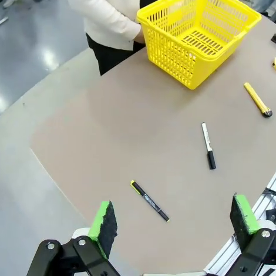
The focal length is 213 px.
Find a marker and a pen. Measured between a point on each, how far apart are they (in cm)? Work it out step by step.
Marker: at (208, 144), depth ≈ 57.7 cm
Pen: at (150, 199), depth ≈ 50.0 cm
Gap in the image plane ≈ 20.3 cm
Depth gap = 57.7 − 50.0 = 7.7 cm
Total distance = √(gap in the image plane² + depth gap²) = √(20.3² + 7.7²) = 21.7 cm
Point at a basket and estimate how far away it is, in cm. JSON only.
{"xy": [197, 32], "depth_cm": 76.1}
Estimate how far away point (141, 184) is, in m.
0.52
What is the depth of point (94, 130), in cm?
56.4
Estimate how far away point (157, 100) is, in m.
0.62
